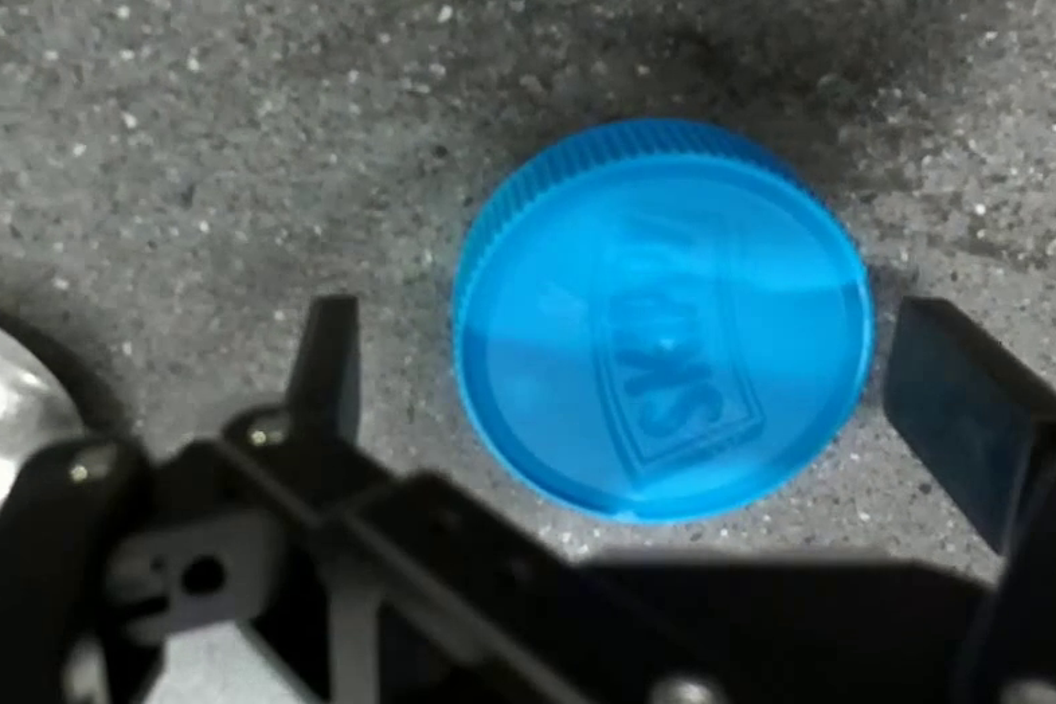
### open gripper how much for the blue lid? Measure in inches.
~2.7 in

